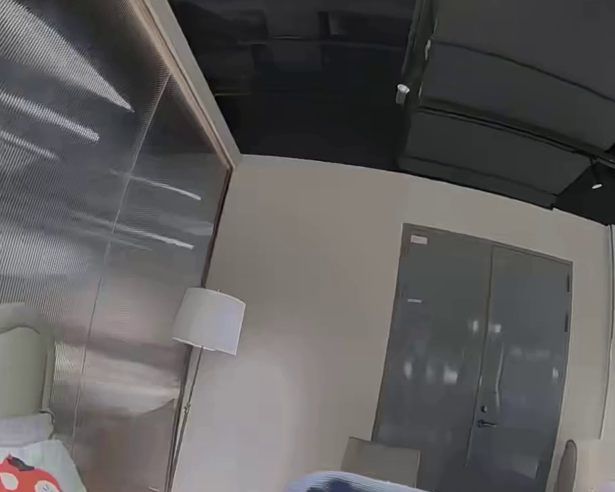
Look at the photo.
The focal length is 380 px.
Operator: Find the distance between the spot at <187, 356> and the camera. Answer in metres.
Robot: 2.47
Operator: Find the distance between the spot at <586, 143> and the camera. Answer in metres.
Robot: 2.01
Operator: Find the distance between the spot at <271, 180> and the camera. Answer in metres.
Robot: 3.02
